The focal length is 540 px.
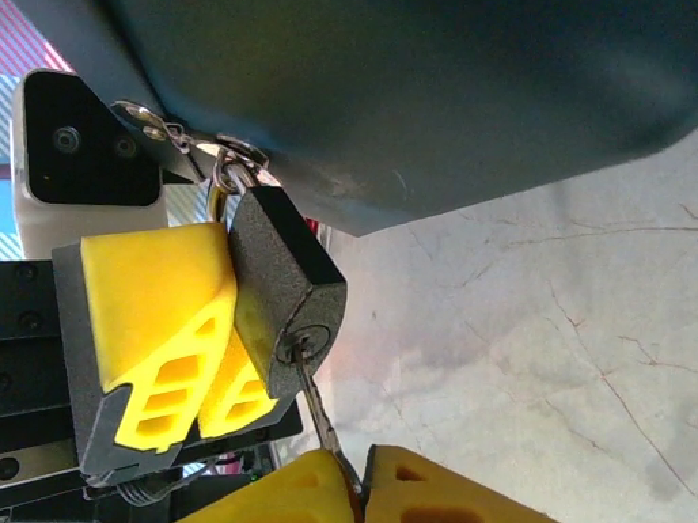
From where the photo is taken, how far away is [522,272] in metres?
0.157

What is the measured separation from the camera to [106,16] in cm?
7.8

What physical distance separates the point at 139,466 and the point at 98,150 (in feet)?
0.333

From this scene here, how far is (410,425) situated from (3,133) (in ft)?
1.927

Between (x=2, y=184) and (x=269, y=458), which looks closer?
(x=269, y=458)

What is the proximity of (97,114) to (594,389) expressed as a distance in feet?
0.554

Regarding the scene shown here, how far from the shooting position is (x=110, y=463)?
12.9 centimetres

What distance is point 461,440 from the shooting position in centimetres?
17.7

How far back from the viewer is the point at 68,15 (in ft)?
0.260

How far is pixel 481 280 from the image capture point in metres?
0.176

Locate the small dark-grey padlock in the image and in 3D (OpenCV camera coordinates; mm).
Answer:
(287, 292), at (-11, 5, 93)

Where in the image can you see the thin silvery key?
[321,415]

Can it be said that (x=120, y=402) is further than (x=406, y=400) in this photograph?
No

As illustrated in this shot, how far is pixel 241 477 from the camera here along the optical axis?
1.440 feet

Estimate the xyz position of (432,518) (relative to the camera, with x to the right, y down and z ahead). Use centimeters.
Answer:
(1.1, 3.5, 7.0)

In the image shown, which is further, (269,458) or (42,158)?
(269,458)

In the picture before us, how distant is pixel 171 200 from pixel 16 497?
0.120m

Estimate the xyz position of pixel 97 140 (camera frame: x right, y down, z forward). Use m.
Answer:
(-0.083, -0.040, 0.176)

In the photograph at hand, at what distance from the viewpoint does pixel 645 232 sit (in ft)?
0.383
